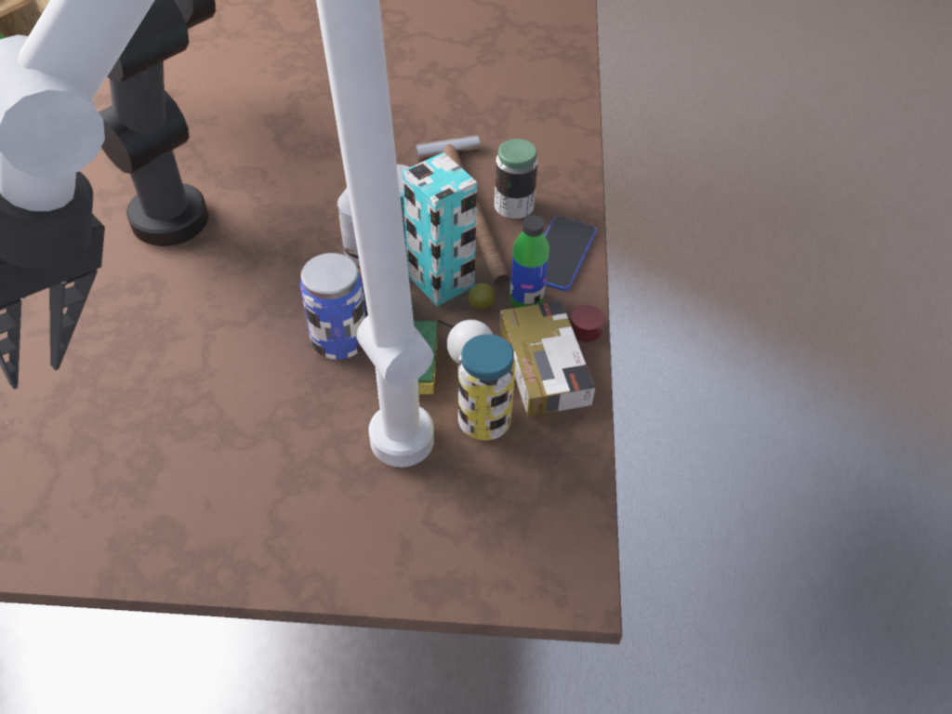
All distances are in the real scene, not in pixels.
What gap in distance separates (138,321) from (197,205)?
0.731ft

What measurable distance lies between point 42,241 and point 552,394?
0.72 metres

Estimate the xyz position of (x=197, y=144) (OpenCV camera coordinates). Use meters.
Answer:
(-0.488, -0.373, 1.596)

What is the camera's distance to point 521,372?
1.24 m

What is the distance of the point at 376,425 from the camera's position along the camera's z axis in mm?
1186

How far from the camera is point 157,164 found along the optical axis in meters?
1.34

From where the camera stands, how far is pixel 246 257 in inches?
56.02

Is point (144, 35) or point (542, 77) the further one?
point (542, 77)

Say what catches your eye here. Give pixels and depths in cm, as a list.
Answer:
- bottle [529,264]: 128.9 cm
- box [440,227]: 124.8 cm

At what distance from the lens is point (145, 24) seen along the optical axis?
1.12m

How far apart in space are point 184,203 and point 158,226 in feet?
0.18

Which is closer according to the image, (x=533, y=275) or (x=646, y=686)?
(x=533, y=275)

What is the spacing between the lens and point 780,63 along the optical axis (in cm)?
334.3

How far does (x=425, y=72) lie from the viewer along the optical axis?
1.75 m

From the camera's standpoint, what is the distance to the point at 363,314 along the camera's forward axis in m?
1.26

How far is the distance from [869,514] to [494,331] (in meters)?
1.29

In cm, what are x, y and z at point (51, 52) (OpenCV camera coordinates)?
(-26.3, -18.8, 56.3)

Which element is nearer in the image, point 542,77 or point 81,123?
point 81,123
